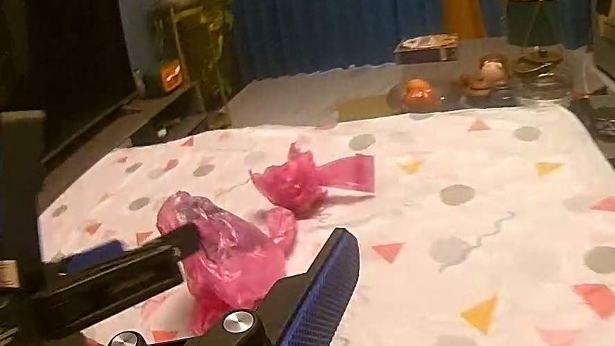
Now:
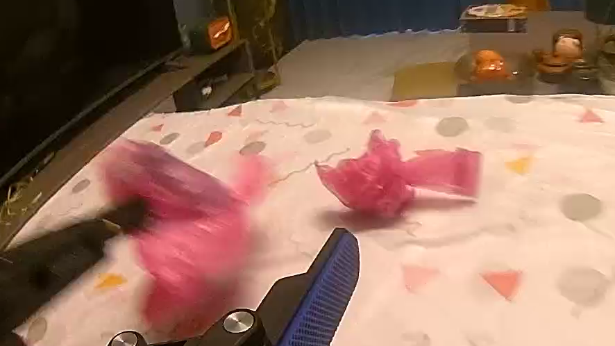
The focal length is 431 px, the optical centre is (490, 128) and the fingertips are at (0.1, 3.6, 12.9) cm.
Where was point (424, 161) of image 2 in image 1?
[332, 166]
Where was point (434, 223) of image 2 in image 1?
[340, 213]
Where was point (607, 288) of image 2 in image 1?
[469, 252]
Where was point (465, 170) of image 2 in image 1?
[362, 170]
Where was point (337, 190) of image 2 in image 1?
[265, 191]
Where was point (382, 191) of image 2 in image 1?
[299, 189]
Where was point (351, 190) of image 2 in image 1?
[275, 190]
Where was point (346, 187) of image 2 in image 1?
[271, 187]
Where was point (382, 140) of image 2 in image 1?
[299, 151]
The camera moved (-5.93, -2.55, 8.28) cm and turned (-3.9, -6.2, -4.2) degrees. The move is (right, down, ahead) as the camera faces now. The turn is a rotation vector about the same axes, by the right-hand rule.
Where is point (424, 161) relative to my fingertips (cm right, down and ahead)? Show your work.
Match in image 1: (332, 166)
Lens distortion: too large to triangulate
Depth by eye ≈ 32.1 cm
Right of the camera = (x - centre x) * depth / focal length = (424 - 490) * 32.1 / 431 = -4.9 cm
Down from the camera = (y - centre y) * depth / focal length = (161 - 128) * 32.1 / 431 = 2.5 cm
From the fingertips = (right, down, depth) - fingertips = (-4.9, 2.5, 32.1) - (0.1, 3.6, 12.9) = (-5.0, -1.1, 19.2) cm
Between the fingers? no
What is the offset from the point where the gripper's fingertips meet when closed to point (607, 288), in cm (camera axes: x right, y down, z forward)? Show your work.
Match in image 1: (469, 252)
Lens distortion: too large to triangulate
Depth by eye ≈ 24.4 cm
Right of the camera ≈ 7.1 cm
Down from the camera ≈ 9.8 cm
From the fingertips = (right, down, depth) - fingertips = (7.1, 9.8, 24.4) - (0.1, 3.6, 12.9) = (7.0, 6.2, 11.5) cm
Between the fingers? no
